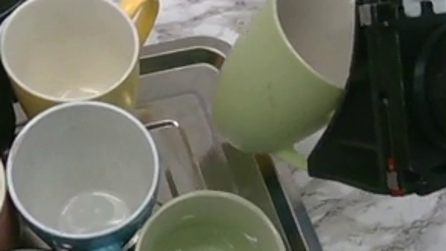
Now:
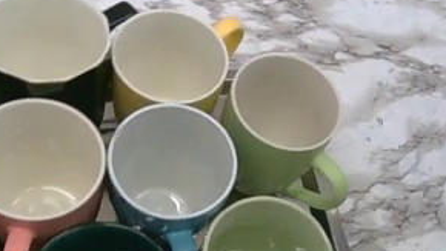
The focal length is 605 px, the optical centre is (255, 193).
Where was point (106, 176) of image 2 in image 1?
[8, 199]
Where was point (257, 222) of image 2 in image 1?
[196, 218]
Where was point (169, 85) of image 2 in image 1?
[74, 78]
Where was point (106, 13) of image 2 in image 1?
out of view
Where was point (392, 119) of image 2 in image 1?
hidden
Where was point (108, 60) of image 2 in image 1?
out of view
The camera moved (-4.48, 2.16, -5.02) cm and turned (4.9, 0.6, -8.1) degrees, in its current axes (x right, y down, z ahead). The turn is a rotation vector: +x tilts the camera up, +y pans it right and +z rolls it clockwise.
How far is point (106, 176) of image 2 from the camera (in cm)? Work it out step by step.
Match in image 1: (8, 199)
Lens distortion: small
Corrected for the turn = (8, 199) rotated by (-4.9, -0.6, 8.1) degrees = (-2, 215)
Disparity in x = -2 - 106 = -108 px
Pixels from centre = -2 - 255 = -257 px
Depth = (focal length * move right - pixels from centre * move ahead) / disparity = (605 * (-4.48) - (-257) * (-5.02)) / (-108) = (-2710.4 - 1290.14) / (-108) = -4000.54 / (-108) = 37.0 cm
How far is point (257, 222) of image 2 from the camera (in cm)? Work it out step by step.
Match in image 1: (196, 218)
Lens distortion: small
Corrected for the turn = (196, 218) rotated by (-4.9, -0.6, 8.1) degrees = (183, 261)
Disparity in x = 183 - 257 = -74 px
Pixels from centre = 183 - 255 = -72 px
Depth = (focal length * move right - pixels from centre * move ahead) / disparity = (605 * (-4.48) - (-72) * (-5.02)) / (-74) = (-2710.4 - 361.44) / (-74) = -3071.84 / (-74) = 41.5 cm
